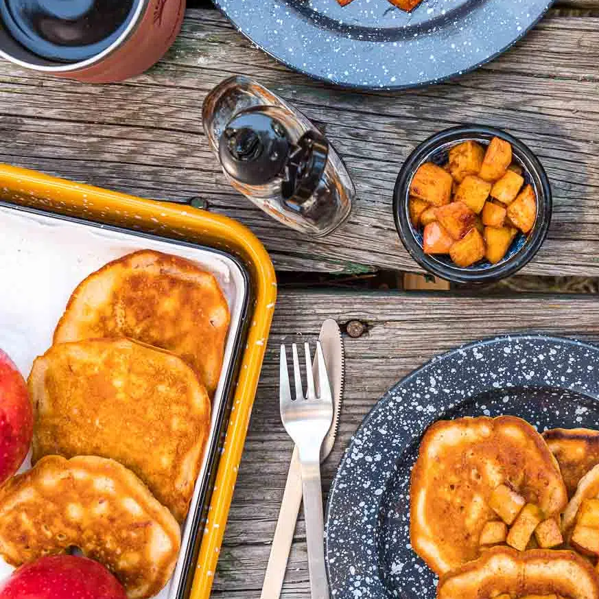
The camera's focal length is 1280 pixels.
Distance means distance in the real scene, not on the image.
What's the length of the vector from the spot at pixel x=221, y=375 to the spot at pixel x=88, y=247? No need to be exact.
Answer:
Approximately 108 millimeters
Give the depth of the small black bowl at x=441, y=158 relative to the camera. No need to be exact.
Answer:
Approximately 726 millimeters
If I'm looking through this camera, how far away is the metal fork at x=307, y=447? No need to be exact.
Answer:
Approximately 728 millimeters
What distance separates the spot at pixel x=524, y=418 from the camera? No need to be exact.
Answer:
Approximately 733 millimeters
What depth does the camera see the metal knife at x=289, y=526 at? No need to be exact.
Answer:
Approximately 734 millimeters
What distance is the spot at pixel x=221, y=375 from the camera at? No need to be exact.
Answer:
Approximately 705 millimeters
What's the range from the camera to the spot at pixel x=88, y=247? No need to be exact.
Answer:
Approximately 728 millimeters
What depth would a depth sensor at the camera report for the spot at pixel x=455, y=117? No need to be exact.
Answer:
Approximately 744 millimeters
